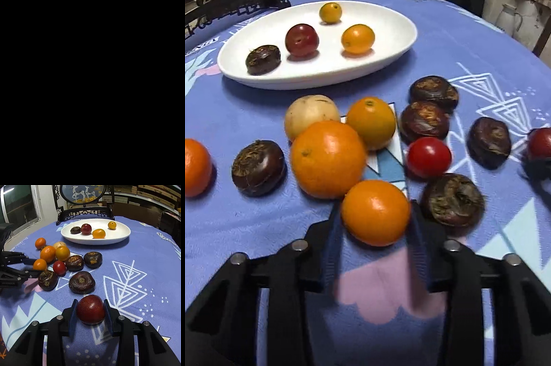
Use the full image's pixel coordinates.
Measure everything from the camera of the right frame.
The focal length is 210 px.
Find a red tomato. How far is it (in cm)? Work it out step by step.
Location: (429, 152)
Edge pixels: (405, 164), (450, 151)
Apparent size = √((450 - 405)² + (164 - 151)²) = 47 px
Actual size ≈ 3.1 cm
Depth = focal length · actual size / apparent size = 210 · 3.1 / 47 = 13.9 cm
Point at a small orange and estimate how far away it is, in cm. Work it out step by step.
Location: (375, 212)
Edge pixels: (343, 199), (406, 226)
Apparent size = √((406 - 343)² + (226 - 199)²) = 69 px
Actual size ≈ 3.5 cm
Depth = focal length · actual size / apparent size = 210 · 3.5 / 69 = 10.7 cm
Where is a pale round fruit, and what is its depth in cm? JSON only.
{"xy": [310, 114], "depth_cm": 13.3}
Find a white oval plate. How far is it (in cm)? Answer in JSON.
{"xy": [395, 32], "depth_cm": 24.8}
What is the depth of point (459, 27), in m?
0.319
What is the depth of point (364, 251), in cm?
11.2
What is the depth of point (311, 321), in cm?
8.4
